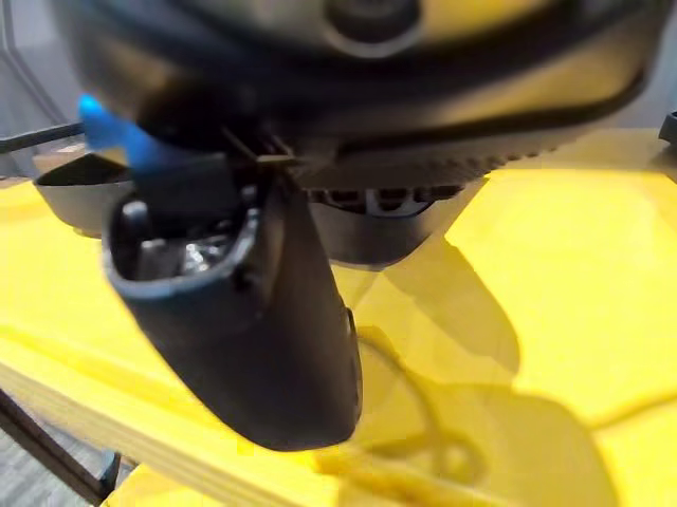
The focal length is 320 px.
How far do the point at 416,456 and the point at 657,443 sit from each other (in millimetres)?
71

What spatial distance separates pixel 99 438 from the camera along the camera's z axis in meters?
0.128

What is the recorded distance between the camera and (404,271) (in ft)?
0.551

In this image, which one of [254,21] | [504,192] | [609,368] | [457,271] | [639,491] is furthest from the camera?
[504,192]

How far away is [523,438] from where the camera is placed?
97 millimetres

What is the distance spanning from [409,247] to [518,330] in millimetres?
72

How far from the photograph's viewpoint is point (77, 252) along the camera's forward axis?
0.715 feet

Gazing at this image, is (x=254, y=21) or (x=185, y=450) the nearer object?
(x=254, y=21)

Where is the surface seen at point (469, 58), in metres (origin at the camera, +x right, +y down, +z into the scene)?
(0.016, -0.027, 0.042)

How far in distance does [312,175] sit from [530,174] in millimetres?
256

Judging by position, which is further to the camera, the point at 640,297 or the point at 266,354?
the point at 640,297

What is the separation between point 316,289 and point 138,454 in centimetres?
11.3

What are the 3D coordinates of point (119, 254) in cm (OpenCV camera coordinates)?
(-3.4, -0.1, 4.8)

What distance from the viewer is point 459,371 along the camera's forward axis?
117 mm

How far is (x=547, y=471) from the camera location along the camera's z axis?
0.089m

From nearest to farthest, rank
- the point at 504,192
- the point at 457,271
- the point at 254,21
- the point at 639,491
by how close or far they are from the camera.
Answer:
the point at 254,21, the point at 639,491, the point at 457,271, the point at 504,192

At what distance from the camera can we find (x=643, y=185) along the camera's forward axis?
0.751ft

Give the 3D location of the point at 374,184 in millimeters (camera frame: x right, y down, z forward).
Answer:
(6, -17, 70)

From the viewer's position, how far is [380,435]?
0.101 metres

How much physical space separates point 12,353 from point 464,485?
0.642ft

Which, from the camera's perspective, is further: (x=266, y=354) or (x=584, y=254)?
(x=584, y=254)

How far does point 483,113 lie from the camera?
49 millimetres

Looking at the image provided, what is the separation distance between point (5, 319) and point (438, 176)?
226 mm
